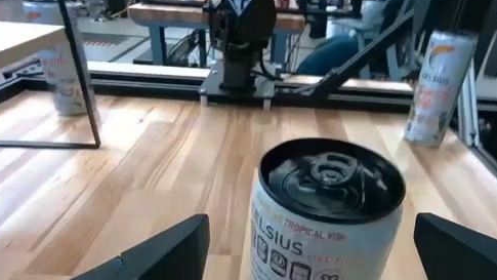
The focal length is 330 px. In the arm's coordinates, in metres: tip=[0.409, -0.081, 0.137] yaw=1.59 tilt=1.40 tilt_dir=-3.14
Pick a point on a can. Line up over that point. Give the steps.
Can: at (450, 50)
Going straight down, the gripper lands at: (315, 230)
Error right in the picture ≈ 0.199 m
Error up in the picture ≈ 0.356 m
Picture right, in the arm's axes = (cos(yaw), sin(yaw)) = (cos(1.59), sin(1.59)) = (-0.019, 1.000)
Picture up, in the arm's axes = (-sin(yaw), cos(yaw)) = (-1.000, -0.019)
Move = error right × picture right + error up × picture up = 0.199 × (-0.019, 1.000) + 0.356 × (-1.000, -0.019) = (-0.360, 0.192) m
Target = tip + move = (0.409, -0.081) + (-0.360, 0.192) = (0.049, 0.111) m
Distance to move = √((-0.360)² + 0.192²) = 0.408 m
Lined up before moving (within 0.02 m)? 0.408 ≥ 0.02, so no
